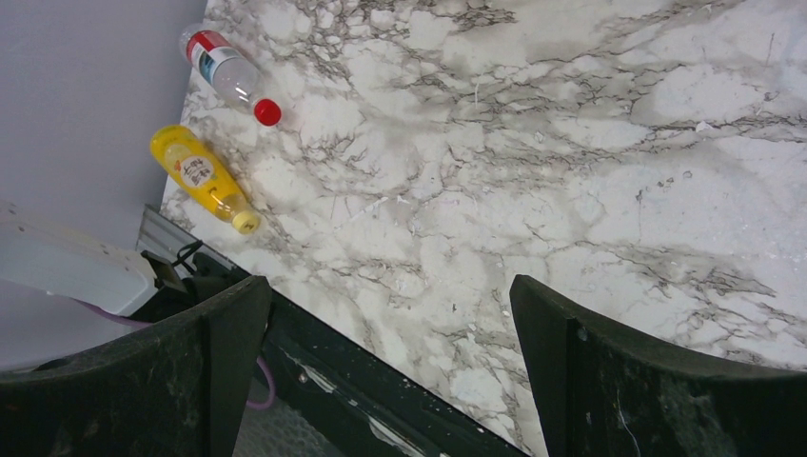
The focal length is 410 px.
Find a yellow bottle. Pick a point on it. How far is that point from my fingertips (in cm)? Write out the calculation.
Where the fingertips would meet: pixel (387, 282), depth ≈ 14.9 cm
Yellow bottle: pixel (180, 152), depth ≈ 58.9 cm
Ahead = object depth - fingertip depth = 58.9 - 14.9 = 44.0 cm
Right of the fingertips ≈ -31.8 cm
Down from the fingertips ≈ -13.1 cm
Total distance = √(ahead² + right² + down²) = √(44.0² + (-31.8)² + (-13.1)²) = 55.8 cm
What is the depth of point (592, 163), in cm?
35.2
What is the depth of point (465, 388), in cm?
40.7
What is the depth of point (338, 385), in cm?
49.5
